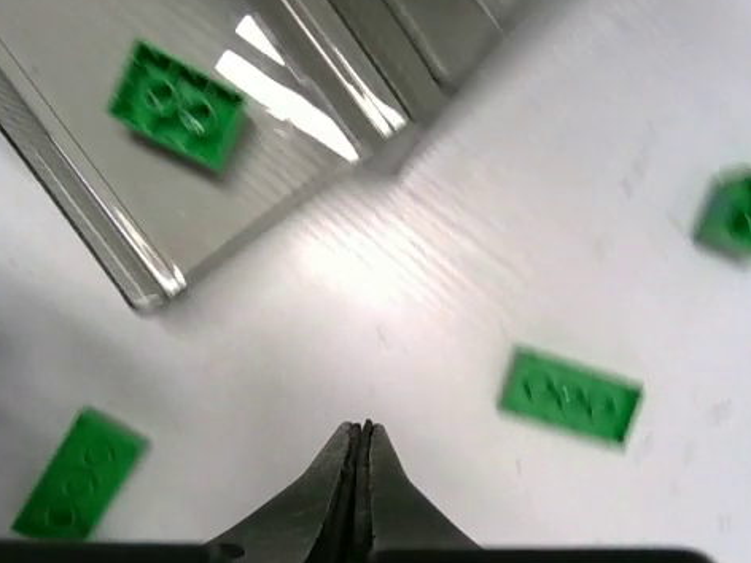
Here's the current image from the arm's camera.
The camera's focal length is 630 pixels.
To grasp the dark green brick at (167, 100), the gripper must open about 33 millimetres.
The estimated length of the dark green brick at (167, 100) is 49 millimetres.
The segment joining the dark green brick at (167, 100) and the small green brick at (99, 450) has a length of 153 millimetres.
